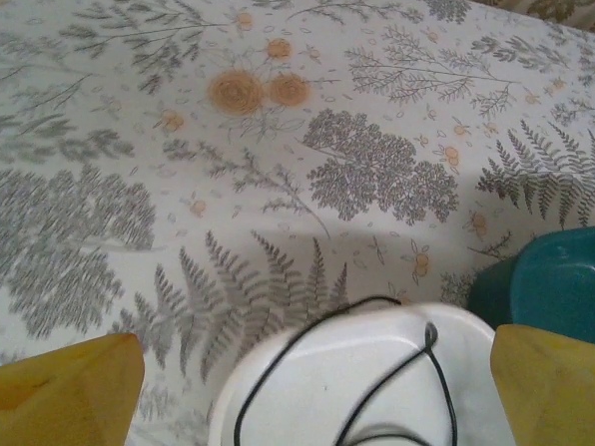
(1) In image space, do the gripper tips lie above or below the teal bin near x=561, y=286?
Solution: below
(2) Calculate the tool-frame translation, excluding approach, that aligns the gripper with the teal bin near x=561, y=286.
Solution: 19.2 cm to the right, then 11.3 cm down
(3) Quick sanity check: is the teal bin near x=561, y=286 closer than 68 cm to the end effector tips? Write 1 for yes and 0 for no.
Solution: 1
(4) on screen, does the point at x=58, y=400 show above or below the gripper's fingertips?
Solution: below
